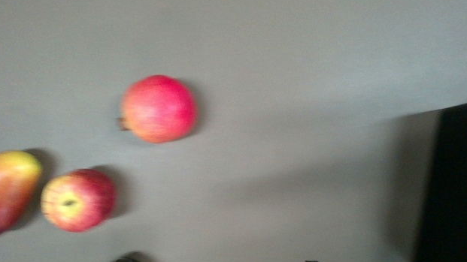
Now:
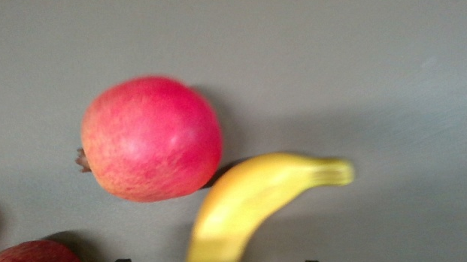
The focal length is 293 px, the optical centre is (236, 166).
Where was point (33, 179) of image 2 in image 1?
[80, 139]
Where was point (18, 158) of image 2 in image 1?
[70, 127]
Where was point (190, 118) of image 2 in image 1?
[180, 97]
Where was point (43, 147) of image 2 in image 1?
[85, 119]
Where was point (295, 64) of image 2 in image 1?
[235, 65]
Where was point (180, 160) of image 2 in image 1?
[176, 117]
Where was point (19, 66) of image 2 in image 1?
[67, 70]
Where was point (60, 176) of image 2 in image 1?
[98, 137]
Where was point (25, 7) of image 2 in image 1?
[69, 33]
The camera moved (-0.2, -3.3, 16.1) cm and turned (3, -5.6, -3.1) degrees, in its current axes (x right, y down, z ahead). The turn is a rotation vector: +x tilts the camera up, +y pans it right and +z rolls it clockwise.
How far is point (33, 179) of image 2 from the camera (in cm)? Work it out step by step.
In image 1: (80, 139)
Lens distortion: small
Without the rotation = (80, 139) rotated by (-3, 5.6, 3.1) degrees = (117, 148)
Disparity in x = 117 - 33 = 84 px
Pixels from centre = 117 - 236 = -119 px
Depth = (focal length * move right - pixels from centre * move ahead) / disparity = (293 * (-0.2) - (-119) * 16.1) / 84 = (-58.6 - (-1915.9)) / 84 = 1857.3 / 84 = 22.1 cm
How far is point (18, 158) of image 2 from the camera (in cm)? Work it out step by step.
In image 1: (70, 127)
Lens distortion: small
Without the rotation = (70, 127) rotated by (-3, 5.6, 3.1) degrees = (109, 136)
Disparity in x = 109 - 18 = 91 px
Pixels from centre = 109 - 236 = -127 px
Depth = (focal length * move right - pixels from centre * move ahead) / disparity = (293 * (-0.2) - (-127) * 16.1) / 91 = (-58.6 - (-2044.7)) / 91 = 1986.1 / 91 = 21.8 cm
